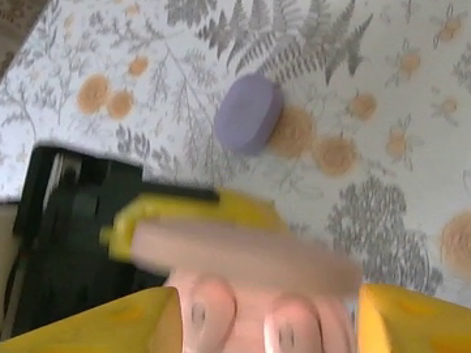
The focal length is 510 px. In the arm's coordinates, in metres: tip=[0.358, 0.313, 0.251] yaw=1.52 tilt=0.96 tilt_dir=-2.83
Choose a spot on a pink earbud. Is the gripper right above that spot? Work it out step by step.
Pink earbud: pixel (292, 337)
Going straight down, the gripper lands at: (315, 316)
Gap right in the image ≈ -0.014 m
Gap up in the image ≈ -0.004 m
Image right, in the arm's axes = (cos(yaw), sin(yaw)) = (cos(1.52), sin(1.52)) = (0.051, 0.999)
Image up, in the arm's axes = (-sin(yaw), cos(yaw)) = (-0.999, 0.051)
Move = gap right · image right + gap up · image up = -0.014 · (0.051, 0.999) + (-0.004) · (-0.999, 0.051) = (0.003, -0.014) m
Target = tip + move = (0.358, 0.313) + (0.003, -0.014) = (0.361, 0.299) m
Distance to move = √(0.003² + (-0.014)²) = 0.014 m
Lined up (within 0.02 m)? 0.014 < 0.02, so yes
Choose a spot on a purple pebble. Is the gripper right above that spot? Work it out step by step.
Purple pebble: pixel (247, 117)
Going straight down, the gripper lands at: (315, 316)
Gap right in the image ≈ -0.117 m
Gap up in the image ≈ 0.147 m
Image right, in the arm's axes = (cos(yaw), sin(yaw)) = (cos(1.52), sin(1.52)) = (0.051, 0.999)
Image up, in the arm's axes = (-sin(yaw), cos(yaw)) = (-0.999, 0.051)
Move = gap right · image right + gap up · image up = -0.117 · (0.051, 0.999) + 0.147 · (-0.999, 0.051) = (-0.153, -0.109) m
Target = tip + move = (0.358, 0.313) + (-0.153, -0.109) = (0.205, 0.204) m
Distance to move = √((-0.153)² + (-0.109)²) = 0.188 m
Lined up (within 0.02 m)? 0.188 ≥ 0.02, so no
